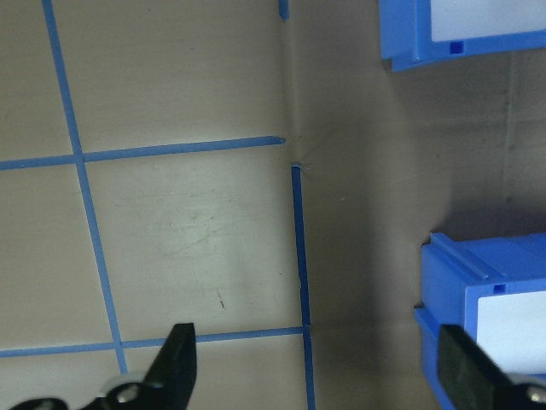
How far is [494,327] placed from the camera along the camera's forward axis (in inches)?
18.19

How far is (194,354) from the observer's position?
142 millimetres

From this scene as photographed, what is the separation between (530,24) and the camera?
1.325 feet

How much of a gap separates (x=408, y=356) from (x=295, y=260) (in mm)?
196

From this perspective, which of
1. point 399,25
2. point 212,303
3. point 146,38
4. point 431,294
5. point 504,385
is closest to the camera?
point 504,385

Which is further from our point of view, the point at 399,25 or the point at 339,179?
the point at 339,179

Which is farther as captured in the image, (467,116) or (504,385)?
(467,116)

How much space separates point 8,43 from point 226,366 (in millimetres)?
449

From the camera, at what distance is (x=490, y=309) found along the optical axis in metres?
0.457

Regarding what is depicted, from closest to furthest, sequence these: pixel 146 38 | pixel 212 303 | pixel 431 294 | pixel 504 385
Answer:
pixel 504 385 → pixel 146 38 → pixel 431 294 → pixel 212 303

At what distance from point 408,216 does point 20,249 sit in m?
0.461

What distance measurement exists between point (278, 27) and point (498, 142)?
0.272 metres

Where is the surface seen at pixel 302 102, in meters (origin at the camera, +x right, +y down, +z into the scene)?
(0.028, -0.112, 0.429)

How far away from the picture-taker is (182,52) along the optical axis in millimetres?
417

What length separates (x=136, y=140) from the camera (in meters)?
0.439

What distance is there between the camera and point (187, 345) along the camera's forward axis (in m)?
0.131

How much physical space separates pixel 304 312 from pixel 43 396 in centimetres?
36.7

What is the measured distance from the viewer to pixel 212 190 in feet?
1.488

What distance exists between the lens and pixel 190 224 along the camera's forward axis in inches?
18.23

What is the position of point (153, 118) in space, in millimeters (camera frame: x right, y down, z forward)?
(-135, -96, 433)

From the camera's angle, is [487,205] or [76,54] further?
[487,205]

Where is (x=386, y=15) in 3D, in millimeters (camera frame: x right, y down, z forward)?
(109, -187, 388)

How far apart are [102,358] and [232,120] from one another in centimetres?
34.6
